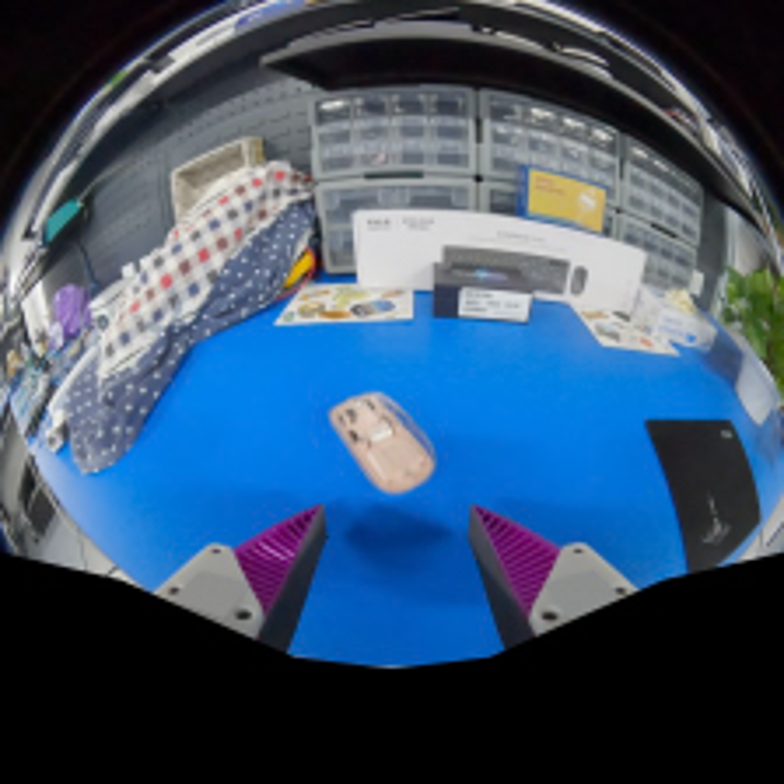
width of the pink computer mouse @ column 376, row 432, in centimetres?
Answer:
5.2 cm
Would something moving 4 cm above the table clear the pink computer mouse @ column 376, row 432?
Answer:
yes
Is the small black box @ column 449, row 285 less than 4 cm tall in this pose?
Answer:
no
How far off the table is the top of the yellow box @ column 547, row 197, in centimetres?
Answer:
21.9 cm
